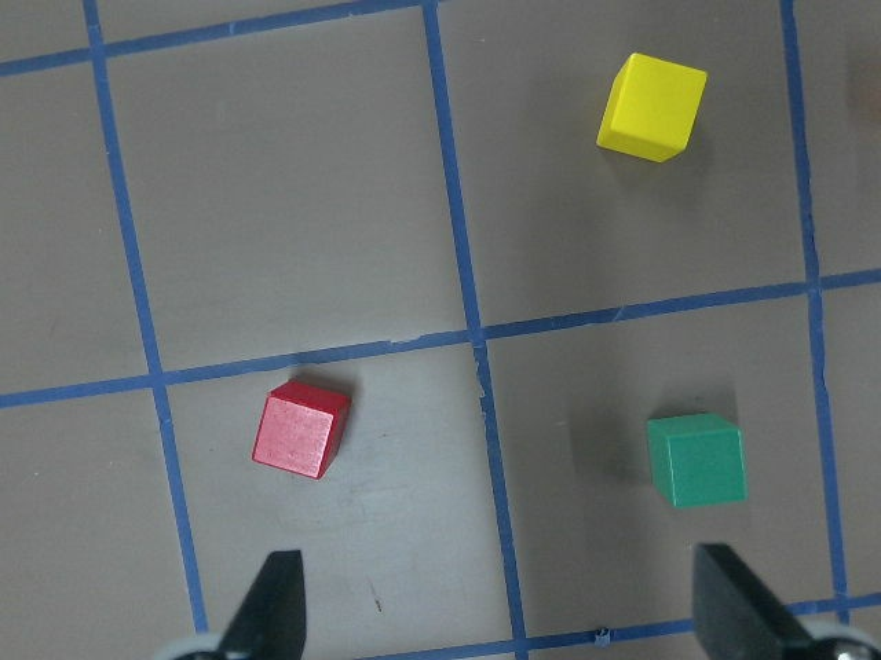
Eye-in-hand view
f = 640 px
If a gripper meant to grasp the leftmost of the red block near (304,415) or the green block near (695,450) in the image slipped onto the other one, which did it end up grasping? The green block.
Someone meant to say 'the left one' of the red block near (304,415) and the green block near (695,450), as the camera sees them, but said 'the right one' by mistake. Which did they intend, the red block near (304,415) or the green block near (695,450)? The red block.
